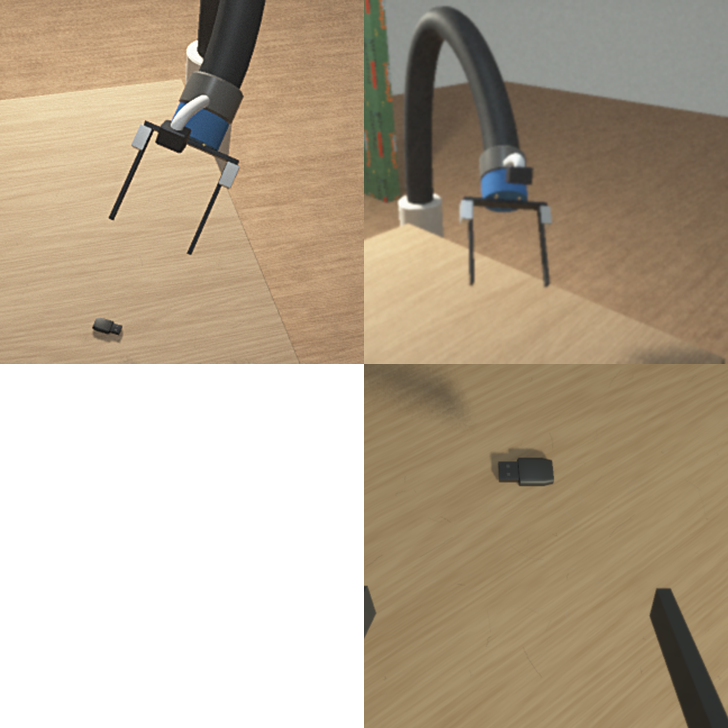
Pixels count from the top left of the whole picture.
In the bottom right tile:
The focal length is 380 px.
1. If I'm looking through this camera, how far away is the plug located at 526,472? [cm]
Somewhere near 22.8 cm.
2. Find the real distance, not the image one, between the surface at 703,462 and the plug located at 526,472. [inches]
About 5.0 in apart.
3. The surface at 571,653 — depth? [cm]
It's about 21.2 cm away.
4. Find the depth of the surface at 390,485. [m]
About 0.216 m.
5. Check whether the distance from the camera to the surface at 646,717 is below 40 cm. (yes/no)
Yes.
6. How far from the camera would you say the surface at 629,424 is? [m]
The camera is 0.261 m from the surface at 629,424.
